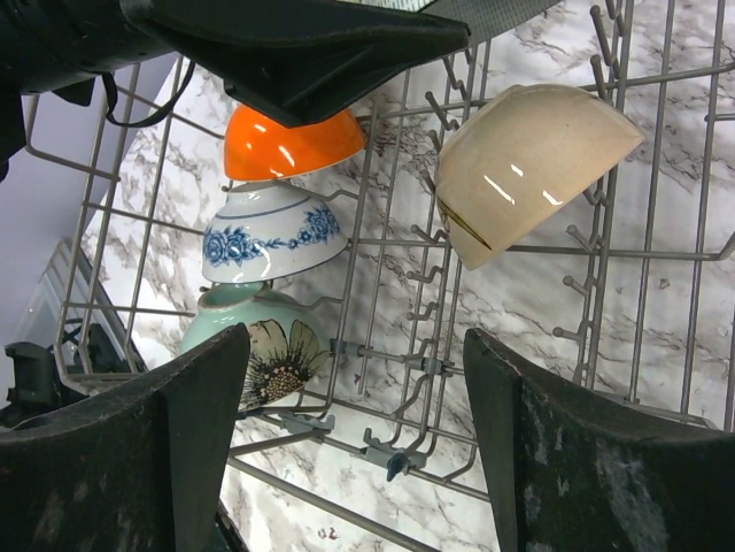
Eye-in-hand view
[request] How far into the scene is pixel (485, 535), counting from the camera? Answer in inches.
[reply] 12.8 in
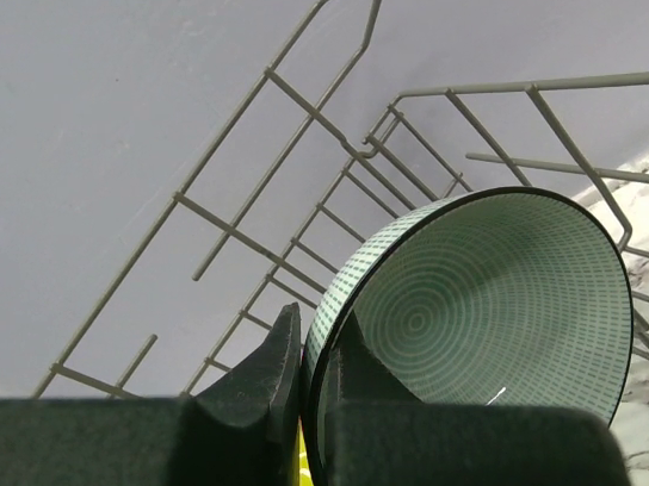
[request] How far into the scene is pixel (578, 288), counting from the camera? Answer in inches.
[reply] 5.9 in
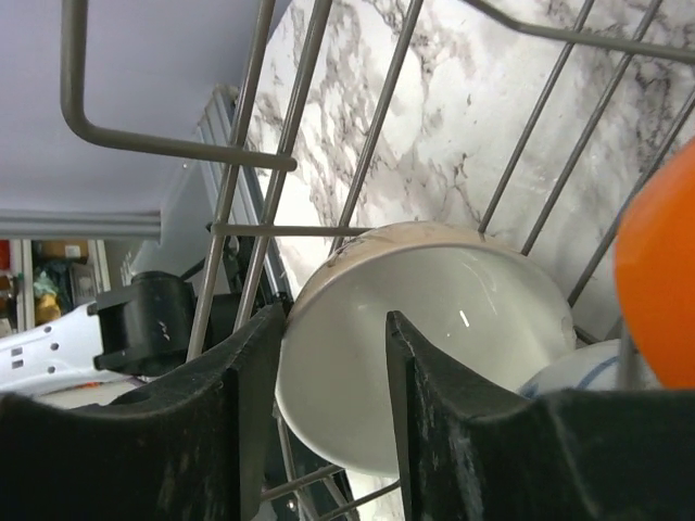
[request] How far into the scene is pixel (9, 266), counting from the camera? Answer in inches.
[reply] 73.5 in
